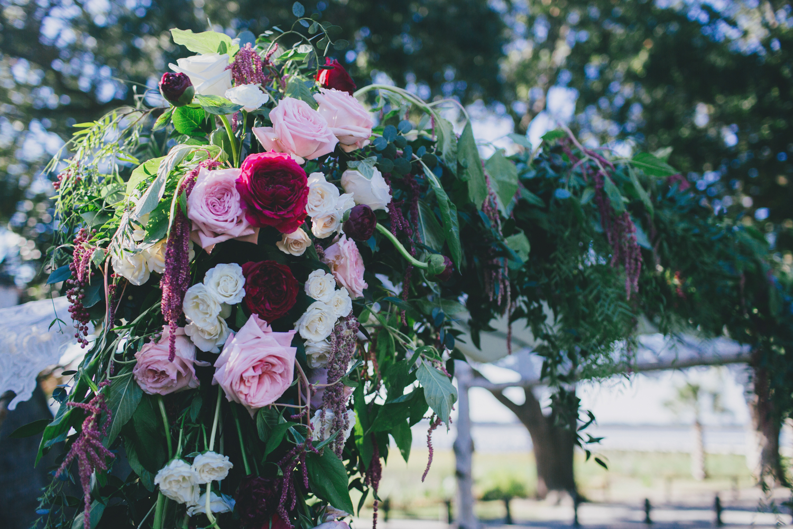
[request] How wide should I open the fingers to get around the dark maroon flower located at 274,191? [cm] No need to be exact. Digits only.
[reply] 9
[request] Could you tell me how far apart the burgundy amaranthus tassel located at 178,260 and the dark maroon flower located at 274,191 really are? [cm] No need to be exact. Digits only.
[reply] 12
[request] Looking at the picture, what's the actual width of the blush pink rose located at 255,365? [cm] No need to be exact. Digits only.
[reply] 8
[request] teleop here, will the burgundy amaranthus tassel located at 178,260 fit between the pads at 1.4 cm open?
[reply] no
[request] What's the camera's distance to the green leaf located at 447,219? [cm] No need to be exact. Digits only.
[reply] 74
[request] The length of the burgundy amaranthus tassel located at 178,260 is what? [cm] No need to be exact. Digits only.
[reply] 20
